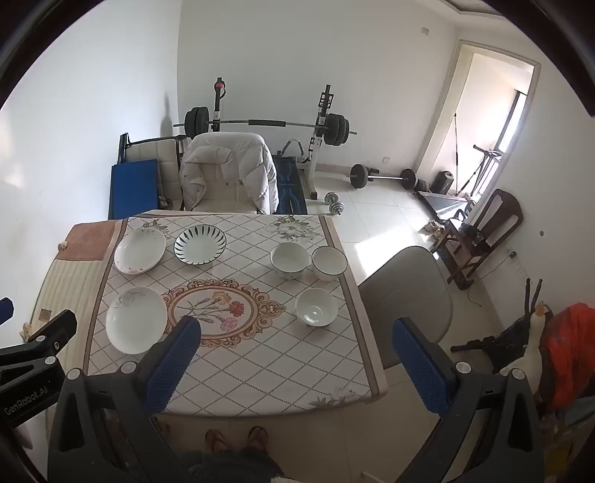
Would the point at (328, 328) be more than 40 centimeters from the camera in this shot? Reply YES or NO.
YES
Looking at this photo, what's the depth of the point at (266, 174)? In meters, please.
1.262
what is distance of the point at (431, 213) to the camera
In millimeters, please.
2491
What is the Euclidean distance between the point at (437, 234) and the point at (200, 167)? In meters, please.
2.290
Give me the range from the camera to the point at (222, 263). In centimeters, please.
70.4
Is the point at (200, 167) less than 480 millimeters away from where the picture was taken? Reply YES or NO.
NO
